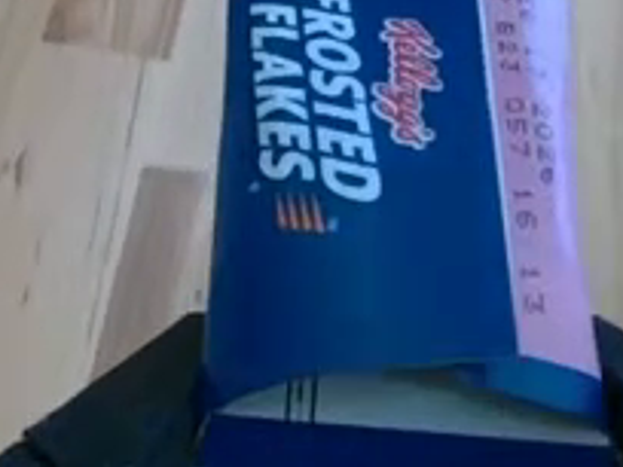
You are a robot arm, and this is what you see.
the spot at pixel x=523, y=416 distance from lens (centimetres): 9
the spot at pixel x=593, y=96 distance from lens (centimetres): 34
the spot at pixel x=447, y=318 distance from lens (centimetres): 8
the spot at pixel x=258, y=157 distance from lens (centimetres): 10
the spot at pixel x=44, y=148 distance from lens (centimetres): 31
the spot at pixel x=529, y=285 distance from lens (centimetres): 9
